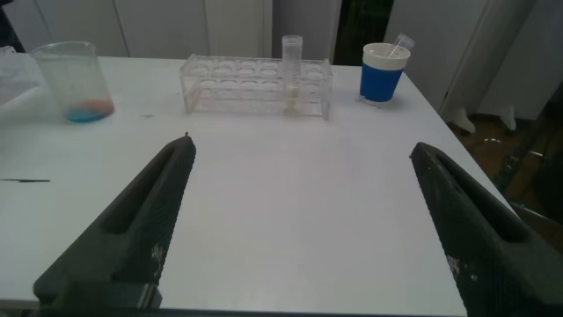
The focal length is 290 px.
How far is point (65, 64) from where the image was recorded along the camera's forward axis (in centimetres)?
39.2

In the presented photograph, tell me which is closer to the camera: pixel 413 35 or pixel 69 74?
pixel 69 74

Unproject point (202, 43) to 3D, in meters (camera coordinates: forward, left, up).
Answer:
(1.354, 0.365, 0.562)

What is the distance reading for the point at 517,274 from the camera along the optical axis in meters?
0.07

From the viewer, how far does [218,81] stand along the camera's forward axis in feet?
1.52

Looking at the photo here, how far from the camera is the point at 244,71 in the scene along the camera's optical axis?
484 millimetres

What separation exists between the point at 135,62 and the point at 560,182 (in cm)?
166.2

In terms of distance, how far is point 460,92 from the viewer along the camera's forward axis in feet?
5.20

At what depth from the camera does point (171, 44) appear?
1358 millimetres

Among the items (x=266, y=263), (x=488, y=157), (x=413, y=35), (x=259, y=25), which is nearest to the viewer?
(x=266, y=263)

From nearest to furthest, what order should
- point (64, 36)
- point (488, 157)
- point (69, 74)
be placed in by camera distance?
point (69, 74), point (64, 36), point (488, 157)

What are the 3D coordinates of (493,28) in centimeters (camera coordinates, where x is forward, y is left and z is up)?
(139.2, -105.9, 65.6)

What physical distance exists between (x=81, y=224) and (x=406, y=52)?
20.72 inches

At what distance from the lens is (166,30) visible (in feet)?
4.32

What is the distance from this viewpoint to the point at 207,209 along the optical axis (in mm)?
322

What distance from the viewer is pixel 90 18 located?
1256 mm

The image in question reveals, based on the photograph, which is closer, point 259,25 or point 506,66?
point 259,25

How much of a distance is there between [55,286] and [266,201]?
27.5 centimetres

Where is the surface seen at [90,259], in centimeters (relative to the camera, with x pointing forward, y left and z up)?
(6.7, 4.5, -2.3)

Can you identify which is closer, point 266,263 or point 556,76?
point 266,263

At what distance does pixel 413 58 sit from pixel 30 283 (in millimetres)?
1677

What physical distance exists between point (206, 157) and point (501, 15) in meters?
1.68

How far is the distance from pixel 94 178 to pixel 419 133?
0.47m
